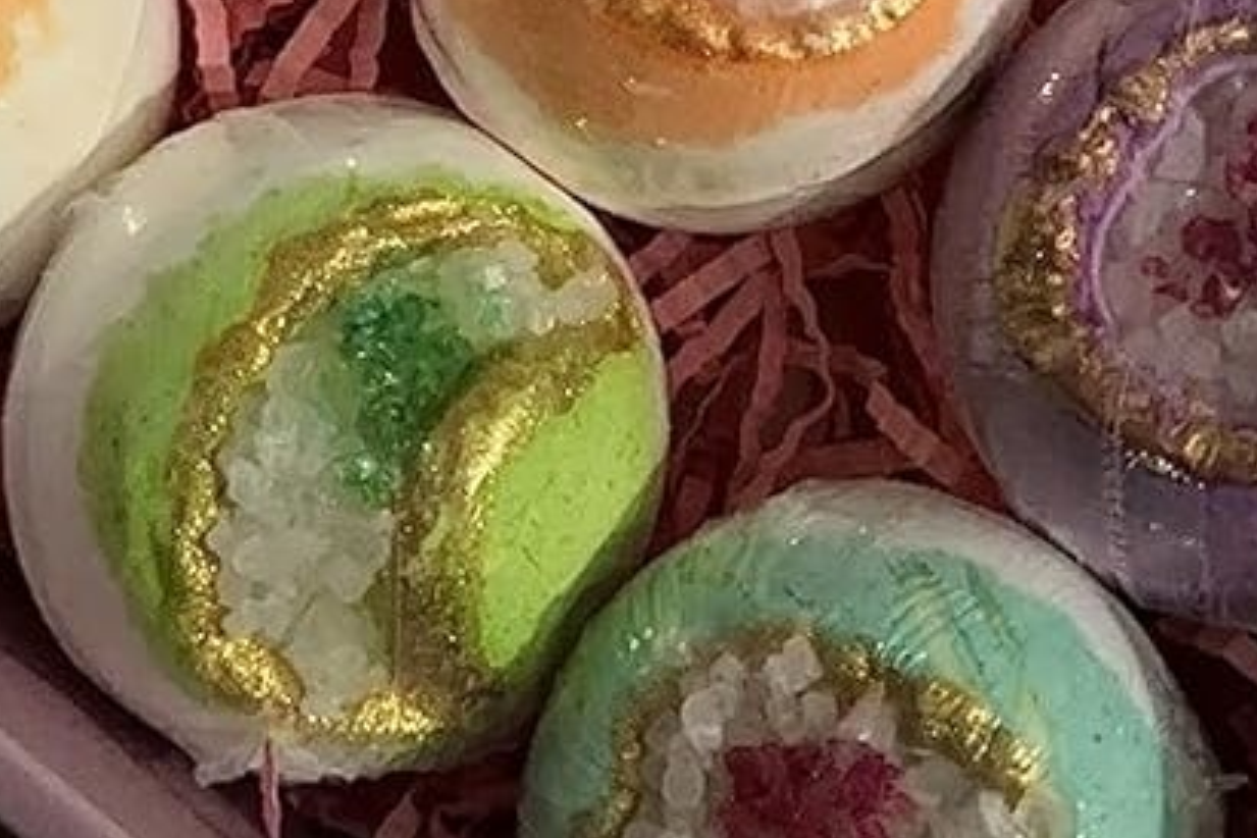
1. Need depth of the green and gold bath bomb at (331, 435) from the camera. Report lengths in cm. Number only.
45.1
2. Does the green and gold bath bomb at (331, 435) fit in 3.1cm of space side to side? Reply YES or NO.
NO.
